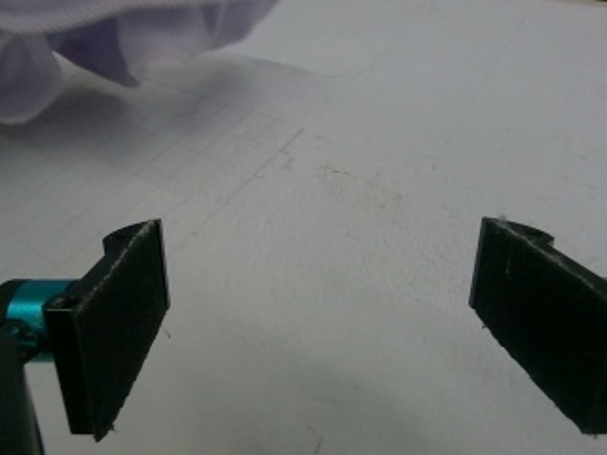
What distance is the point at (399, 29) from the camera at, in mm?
331 millimetres
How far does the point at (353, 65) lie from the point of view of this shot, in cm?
29 centimetres
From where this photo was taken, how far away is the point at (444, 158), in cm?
22 centimetres
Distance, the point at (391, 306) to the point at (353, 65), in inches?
8 inches
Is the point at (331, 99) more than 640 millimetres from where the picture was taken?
No
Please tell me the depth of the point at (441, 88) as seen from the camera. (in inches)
11 inches
